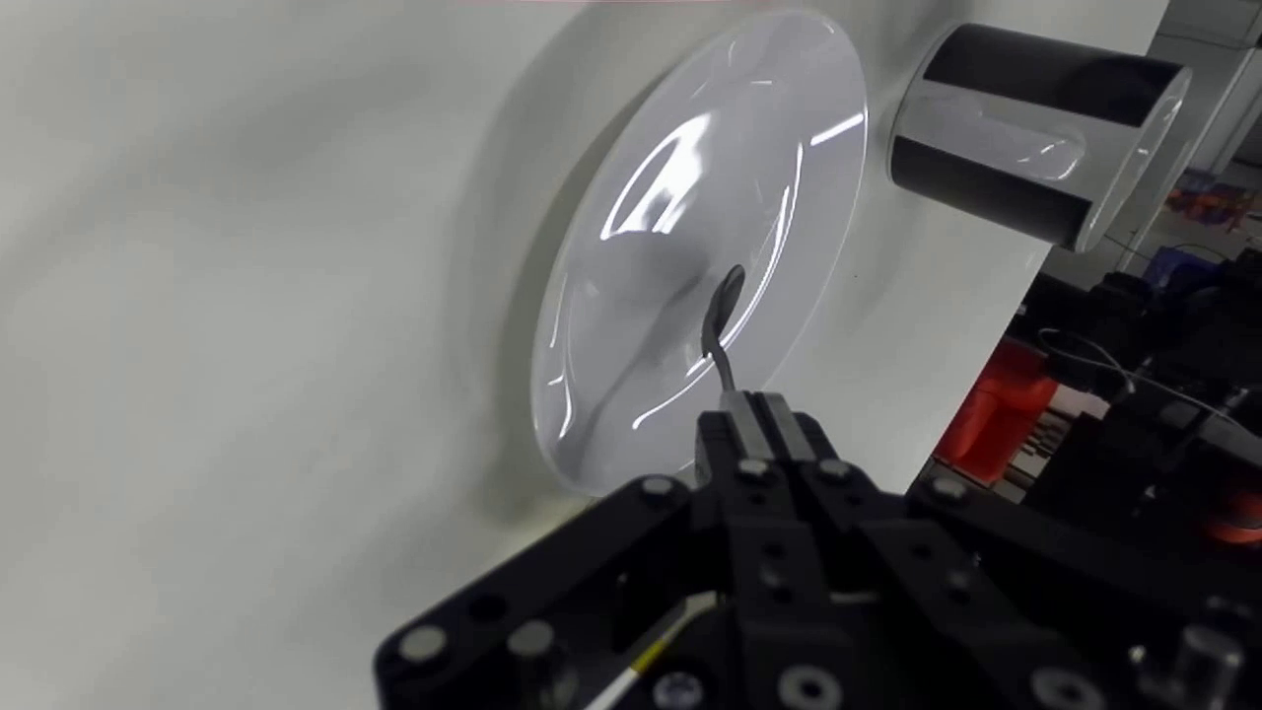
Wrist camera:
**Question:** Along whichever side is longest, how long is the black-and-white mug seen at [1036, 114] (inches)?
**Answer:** 5.2 in

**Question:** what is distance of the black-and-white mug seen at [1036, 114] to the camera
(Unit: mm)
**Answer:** 299 mm

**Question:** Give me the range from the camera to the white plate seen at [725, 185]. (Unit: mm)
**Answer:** 251 mm

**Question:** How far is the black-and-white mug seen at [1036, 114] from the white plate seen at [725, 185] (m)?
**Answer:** 0.159 m

